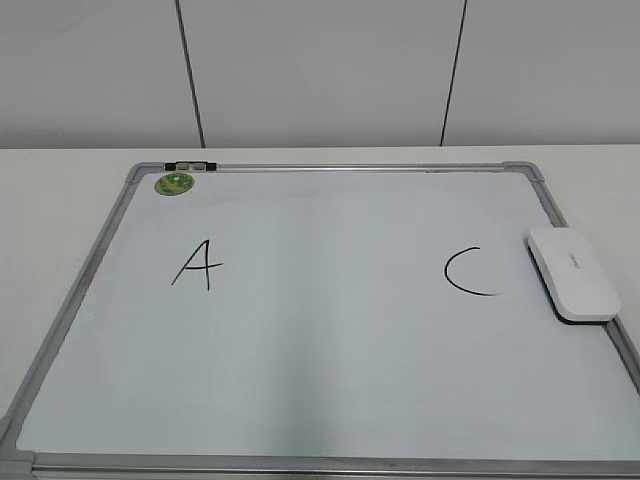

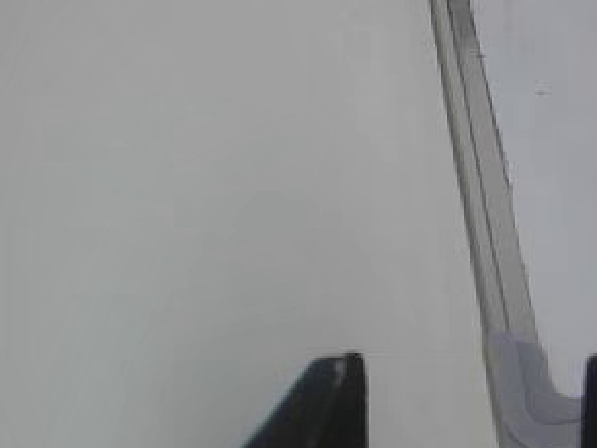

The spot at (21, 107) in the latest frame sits 49.1 cm from the camera.
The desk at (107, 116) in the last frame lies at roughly 47.9 cm from the camera.
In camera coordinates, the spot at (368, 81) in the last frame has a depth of 46.5 cm.
